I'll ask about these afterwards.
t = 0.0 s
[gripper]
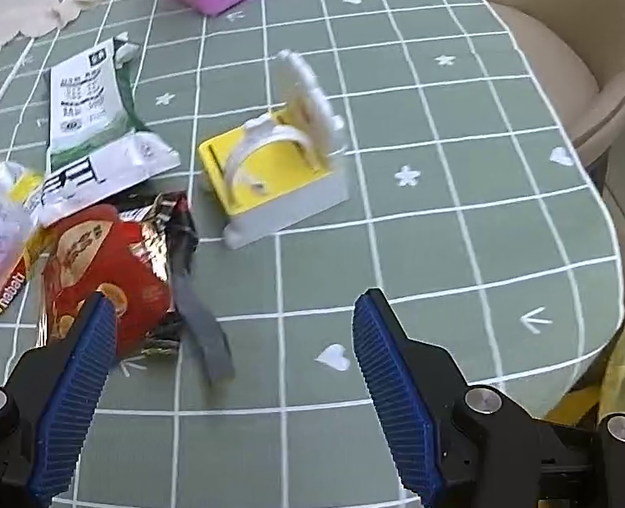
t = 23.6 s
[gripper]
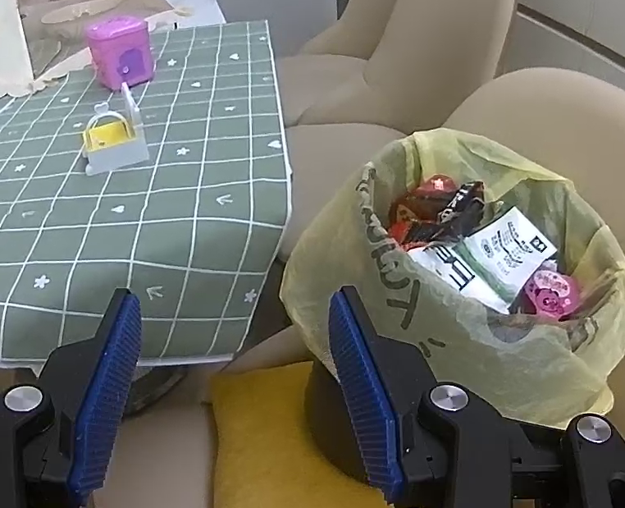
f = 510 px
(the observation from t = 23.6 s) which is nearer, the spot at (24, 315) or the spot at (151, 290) The spot at (24, 315)
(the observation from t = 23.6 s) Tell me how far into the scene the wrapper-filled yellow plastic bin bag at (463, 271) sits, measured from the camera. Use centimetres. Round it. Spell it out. Thirty-one centimetres
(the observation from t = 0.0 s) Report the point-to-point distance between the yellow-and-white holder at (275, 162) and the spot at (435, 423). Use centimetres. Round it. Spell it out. Nineteen centimetres
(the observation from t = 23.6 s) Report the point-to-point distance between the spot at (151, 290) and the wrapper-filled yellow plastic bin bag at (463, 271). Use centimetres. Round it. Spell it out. Twenty-five centimetres
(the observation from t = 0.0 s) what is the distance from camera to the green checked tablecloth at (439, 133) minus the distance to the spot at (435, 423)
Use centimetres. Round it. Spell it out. Twenty-one centimetres
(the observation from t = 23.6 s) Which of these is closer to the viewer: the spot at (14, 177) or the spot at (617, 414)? The spot at (617, 414)
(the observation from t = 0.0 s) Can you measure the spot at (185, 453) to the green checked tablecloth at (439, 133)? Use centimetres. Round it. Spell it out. Twenty-two centimetres
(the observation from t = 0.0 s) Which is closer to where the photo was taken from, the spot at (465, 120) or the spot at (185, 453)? The spot at (185, 453)
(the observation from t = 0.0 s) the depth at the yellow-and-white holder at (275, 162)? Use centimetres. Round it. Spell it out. Twenty-six centimetres
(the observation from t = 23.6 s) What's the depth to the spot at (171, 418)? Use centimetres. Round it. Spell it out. Sixty-four centimetres
